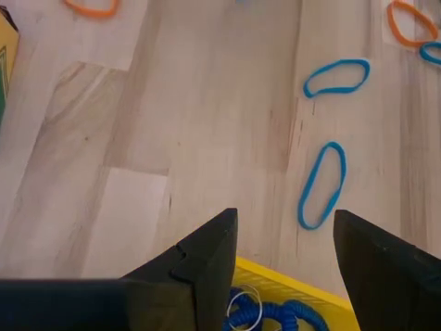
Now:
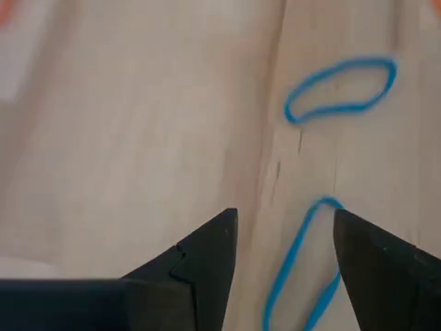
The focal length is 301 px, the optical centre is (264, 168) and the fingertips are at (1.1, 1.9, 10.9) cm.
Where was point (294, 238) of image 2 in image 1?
[313, 165]
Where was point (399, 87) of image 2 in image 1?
[371, 79]
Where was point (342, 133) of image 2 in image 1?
[338, 105]
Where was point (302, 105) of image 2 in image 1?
[314, 86]
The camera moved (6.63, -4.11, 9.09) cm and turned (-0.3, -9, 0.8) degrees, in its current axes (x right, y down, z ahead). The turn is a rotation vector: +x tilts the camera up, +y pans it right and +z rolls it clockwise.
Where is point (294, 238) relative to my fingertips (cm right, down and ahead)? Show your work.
Same point in image 1: (313, 165)
Lens distortion: small
Without the rotation = (313, 165) rotated by (0.3, 9, -0.8) degrees = (363, 162)
Shift in y = 162 - 238 = -76 px
Pixels from centre = 162 - 168 = -6 px
Depth = (focal length * move down - pixels from centre * move ahead) / shift = (301 * (-4.11) - (-6) * 9.09) / (-76) = (-1237.11 - (-54.54)) / (-76) = -1182.57 / (-76) = 15.6 cm
Right of the camera = (x - centre x) * depth / focal length = (294 - 264) * 15.6 / 301 = 1.6 cm
Down from the camera = (y - centre y) * depth / focal length = (238 - 168) * 15.6 / 301 = 3.6 cm
Offset = (right, down, depth) - fingertips = (1.6, 3.6, 15.6) - (1.1, 1.9, 10.9) = (0.5, 1.7, 4.7) cm
Would the fingertips close on that exact spot? no
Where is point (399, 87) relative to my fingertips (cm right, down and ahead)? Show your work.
Same point in image 1: (371, 79)
Lens distortion: small
Without the rotation = (371, 79) rotated by (0.3, 9, -0.8) degrees = (427, 69)
Shift in x = 427 - 399 = 28 px
Pixels from centre = 427 - 264 = 163 px
Depth = (focal length * move right - pixels from centre * move ahead) / shift = (301 * 6.63 - 163 * 9.09) / 28 = (1995.63 - 1481.67) / 28 = 513.96 / 28 = 18.4 cm
Right of the camera: about 8.4 cm
Down from the camera: about -4.9 cm
Offset = (right, down, depth) - fingertips = (8.4, -4.9, 18.4) - (1.1, 1.9, 10.9) = (7.3, -6.8, 7.5) cm
Would the fingertips close on that exact spot? no
